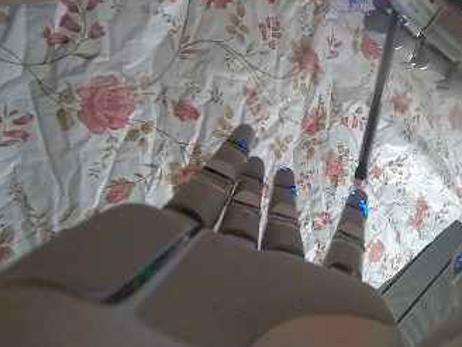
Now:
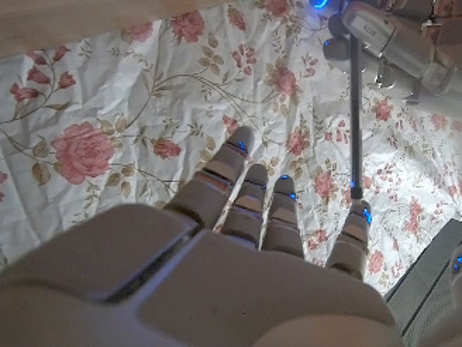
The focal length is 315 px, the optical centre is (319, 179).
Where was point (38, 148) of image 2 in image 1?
[64, 94]
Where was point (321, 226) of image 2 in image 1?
[328, 209]
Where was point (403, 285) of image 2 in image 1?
[401, 279]
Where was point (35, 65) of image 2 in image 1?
[68, 12]
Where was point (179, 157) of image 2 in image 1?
[197, 121]
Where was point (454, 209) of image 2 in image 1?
[460, 211]
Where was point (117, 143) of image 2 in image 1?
[139, 99]
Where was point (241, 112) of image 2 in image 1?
[261, 85]
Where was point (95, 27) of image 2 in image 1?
out of view
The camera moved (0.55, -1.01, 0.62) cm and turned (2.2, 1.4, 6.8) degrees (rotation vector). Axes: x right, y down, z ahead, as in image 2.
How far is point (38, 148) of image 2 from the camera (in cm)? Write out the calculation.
Same point in image 1: (64, 94)
Lens distortion: small, but non-square pixels can throw off triangulation
Estimated depth ≈ 44.9 cm
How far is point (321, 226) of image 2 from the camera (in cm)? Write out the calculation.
Same point in image 1: (328, 209)
Lens distortion: small
Without the rotation = (328, 209) rotated by (-2.2, -1.4, -6.8) degrees = (325, 220)
Disparity in y = 220 - 226 = -6 px, too small to triangulate
Estimated depth ≈ 76.3 cm
